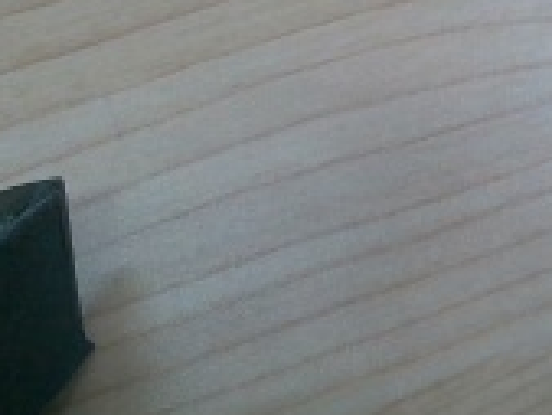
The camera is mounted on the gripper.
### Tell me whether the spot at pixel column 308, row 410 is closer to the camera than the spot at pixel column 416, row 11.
Yes

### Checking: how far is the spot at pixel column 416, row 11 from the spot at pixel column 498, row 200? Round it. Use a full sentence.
The vector from the spot at pixel column 416, row 11 to the spot at pixel column 498, row 200 has a length of 0.04 m.

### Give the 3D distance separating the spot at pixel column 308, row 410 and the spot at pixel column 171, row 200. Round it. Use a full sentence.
The distance from the spot at pixel column 308, row 410 to the spot at pixel column 171, row 200 is 0.04 m.

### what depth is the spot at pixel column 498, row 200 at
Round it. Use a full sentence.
The camera is separated from the spot at pixel column 498, row 200 by 0.10 m.

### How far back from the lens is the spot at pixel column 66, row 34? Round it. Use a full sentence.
From the viewpoint of this photo, the spot at pixel column 66, row 34 is 0.12 m away.

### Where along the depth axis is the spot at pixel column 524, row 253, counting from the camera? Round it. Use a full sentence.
The range from the camera to the spot at pixel column 524, row 253 is 0.10 m.

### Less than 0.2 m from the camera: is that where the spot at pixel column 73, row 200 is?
Yes

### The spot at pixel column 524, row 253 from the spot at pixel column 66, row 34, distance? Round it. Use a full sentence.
In the real scene, the spot at pixel column 524, row 253 and the spot at pixel column 66, row 34 are separated by 0.08 m, point to point.

